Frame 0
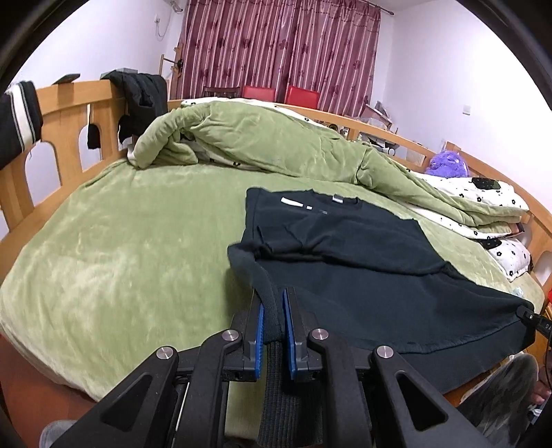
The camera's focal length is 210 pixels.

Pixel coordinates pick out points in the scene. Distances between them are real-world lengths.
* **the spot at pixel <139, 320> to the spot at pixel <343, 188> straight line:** 0.729 metres
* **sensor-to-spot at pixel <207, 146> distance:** 0.701 metres
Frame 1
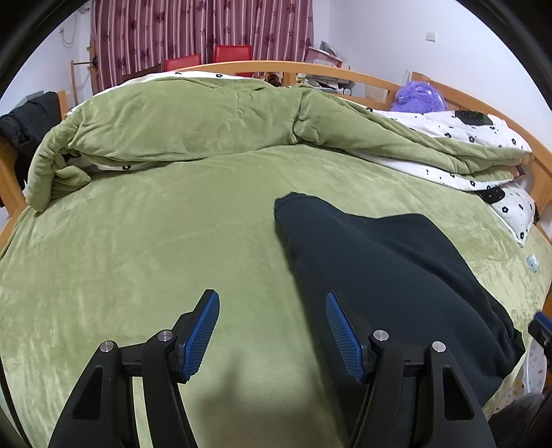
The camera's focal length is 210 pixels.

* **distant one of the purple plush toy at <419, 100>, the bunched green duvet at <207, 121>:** the purple plush toy
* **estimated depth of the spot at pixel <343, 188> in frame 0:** 0.732 metres
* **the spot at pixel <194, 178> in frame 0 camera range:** 0.622 metres
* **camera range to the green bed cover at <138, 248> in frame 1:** 0.283 metres
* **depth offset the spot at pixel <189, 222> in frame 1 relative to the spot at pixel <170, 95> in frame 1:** -0.128 metres
